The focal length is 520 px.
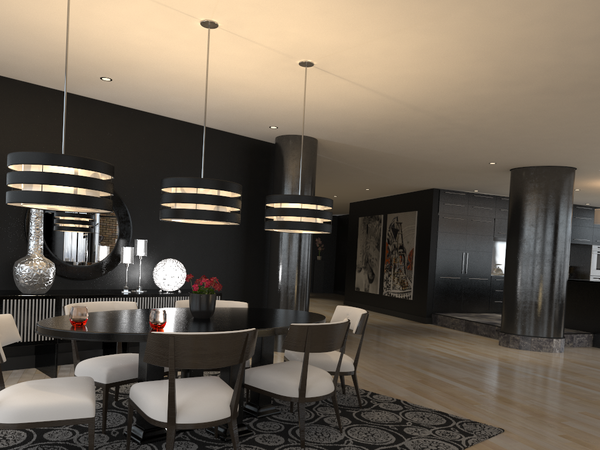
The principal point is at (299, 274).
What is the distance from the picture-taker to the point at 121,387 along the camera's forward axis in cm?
444

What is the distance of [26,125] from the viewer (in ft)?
16.1

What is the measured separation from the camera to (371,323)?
10.1m

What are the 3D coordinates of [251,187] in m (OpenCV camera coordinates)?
(-0.64, -1.14, 6.78)

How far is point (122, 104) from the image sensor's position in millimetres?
5470

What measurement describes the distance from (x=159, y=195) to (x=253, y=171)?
55.7 inches

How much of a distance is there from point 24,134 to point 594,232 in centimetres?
1180

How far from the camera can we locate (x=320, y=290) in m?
17.9

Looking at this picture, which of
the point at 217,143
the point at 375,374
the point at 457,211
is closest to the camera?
the point at 375,374

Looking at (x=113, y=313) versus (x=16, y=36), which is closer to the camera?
(x=113, y=313)

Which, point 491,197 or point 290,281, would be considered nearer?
point 290,281

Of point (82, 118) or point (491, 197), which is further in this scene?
point (491, 197)

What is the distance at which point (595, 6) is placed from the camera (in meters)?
2.96

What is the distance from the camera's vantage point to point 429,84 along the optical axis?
14.4 ft

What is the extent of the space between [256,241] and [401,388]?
2891 mm

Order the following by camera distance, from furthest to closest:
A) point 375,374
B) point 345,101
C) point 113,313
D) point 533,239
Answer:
point 533,239, point 375,374, point 345,101, point 113,313

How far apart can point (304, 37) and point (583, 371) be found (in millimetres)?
5238

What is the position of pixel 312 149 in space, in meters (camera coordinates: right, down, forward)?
(0.16, -1.59, 6.55)

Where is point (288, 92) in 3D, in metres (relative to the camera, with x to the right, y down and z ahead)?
(-0.11, -1.69, 4.79)

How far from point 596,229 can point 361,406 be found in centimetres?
1032

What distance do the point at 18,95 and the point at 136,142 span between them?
1205 mm

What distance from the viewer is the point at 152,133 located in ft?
19.0

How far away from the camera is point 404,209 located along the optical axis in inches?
447
